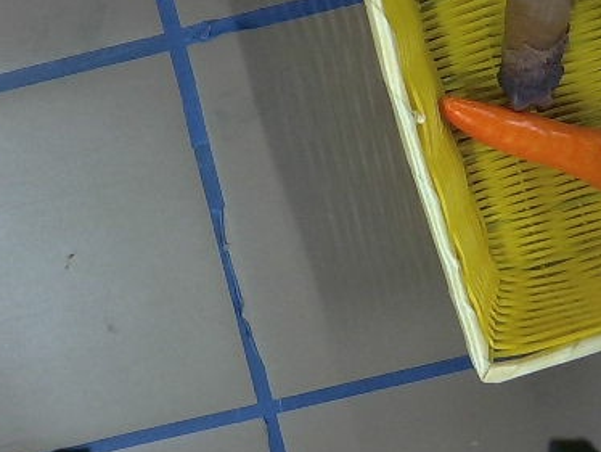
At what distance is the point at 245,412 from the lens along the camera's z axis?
47.8cm

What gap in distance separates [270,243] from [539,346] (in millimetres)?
159

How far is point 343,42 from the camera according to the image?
0.419m

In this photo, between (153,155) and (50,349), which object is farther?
(50,349)

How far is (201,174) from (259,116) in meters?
0.048

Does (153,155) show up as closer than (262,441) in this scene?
Yes

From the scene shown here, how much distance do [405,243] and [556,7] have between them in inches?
6.23

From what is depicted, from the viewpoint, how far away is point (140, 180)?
432 mm

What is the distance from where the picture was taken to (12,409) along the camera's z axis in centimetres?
46.6

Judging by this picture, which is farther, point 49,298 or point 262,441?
point 262,441

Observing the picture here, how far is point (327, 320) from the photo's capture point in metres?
0.465

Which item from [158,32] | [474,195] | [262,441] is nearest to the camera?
[158,32]

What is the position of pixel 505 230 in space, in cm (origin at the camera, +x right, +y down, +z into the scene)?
(12.0, 0.3, 44.6)

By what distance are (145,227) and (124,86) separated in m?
0.084

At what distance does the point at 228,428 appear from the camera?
48.0 centimetres

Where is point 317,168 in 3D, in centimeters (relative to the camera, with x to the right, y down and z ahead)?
(1.0, -3.4, 43.8)

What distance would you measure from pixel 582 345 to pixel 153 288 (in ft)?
0.795

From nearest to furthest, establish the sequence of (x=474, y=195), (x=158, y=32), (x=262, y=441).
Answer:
1. (x=158, y=32)
2. (x=474, y=195)
3. (x=262, y=441)

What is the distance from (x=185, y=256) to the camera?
447 mm

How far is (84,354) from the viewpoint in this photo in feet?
1.507

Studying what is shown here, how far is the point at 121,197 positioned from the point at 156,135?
0.042m

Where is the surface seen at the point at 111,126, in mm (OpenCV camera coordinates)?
(-109, -57, 422)

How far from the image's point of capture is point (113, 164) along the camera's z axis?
1.405 feet
